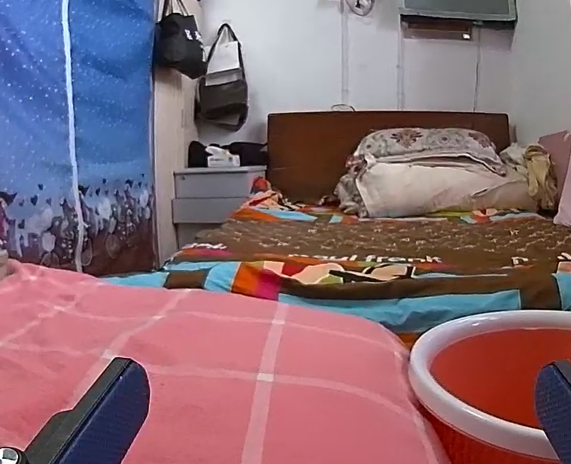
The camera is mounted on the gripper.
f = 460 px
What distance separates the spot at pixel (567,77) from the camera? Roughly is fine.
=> Approx. 1.8 m.
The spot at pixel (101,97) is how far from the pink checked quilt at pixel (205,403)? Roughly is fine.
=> Approx. 1.5 m.
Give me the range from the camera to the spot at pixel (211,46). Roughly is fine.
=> Approx. 2.7 m.
